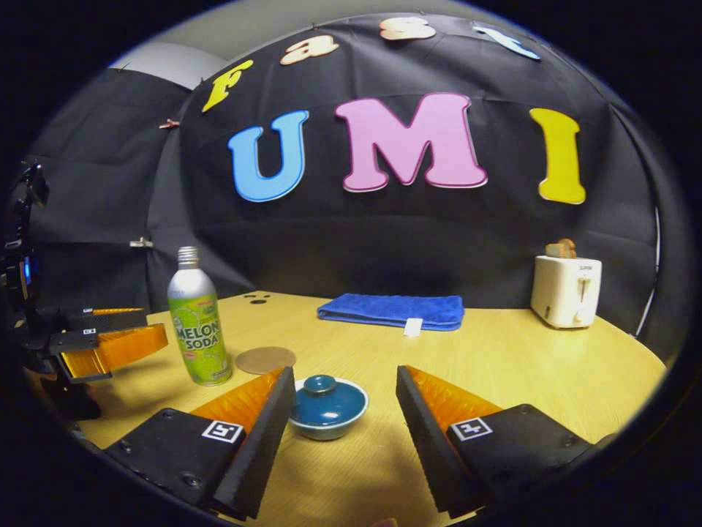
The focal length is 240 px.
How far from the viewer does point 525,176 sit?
0.42 m

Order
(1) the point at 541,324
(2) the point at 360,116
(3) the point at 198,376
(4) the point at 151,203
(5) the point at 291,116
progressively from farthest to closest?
(4) the point at 151,203 → (5) the point at 291,116 → (2) the point at 360,116 → (1) the point at 541,324 → (3) the point at 198,376

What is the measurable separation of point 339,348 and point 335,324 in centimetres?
13.2

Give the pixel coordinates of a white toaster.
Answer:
[565, 291]

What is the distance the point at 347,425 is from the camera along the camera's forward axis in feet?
0.48

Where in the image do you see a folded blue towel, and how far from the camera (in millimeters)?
(392, 309), 552 millimeters

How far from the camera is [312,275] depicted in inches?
29.77

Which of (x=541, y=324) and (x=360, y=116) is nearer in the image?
(x=541, y=324)

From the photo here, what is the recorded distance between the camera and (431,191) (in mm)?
547

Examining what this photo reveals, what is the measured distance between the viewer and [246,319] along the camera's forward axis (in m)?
0.56

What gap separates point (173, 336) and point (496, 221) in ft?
2.67

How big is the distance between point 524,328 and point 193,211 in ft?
4.39

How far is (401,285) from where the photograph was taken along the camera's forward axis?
25.65 inches

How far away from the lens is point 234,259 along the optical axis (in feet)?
2.90

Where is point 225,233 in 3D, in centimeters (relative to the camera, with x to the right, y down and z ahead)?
(-51.7, -14.3, 87.1)

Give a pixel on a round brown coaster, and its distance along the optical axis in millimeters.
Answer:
[265,359], 330 millimeters

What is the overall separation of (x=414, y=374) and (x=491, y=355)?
0.27 metres

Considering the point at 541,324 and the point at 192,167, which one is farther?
the point at 192,167

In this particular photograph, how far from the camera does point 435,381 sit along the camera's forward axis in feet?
0.38

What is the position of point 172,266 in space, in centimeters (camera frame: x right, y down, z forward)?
(-85.0, 0.6, 88.8)
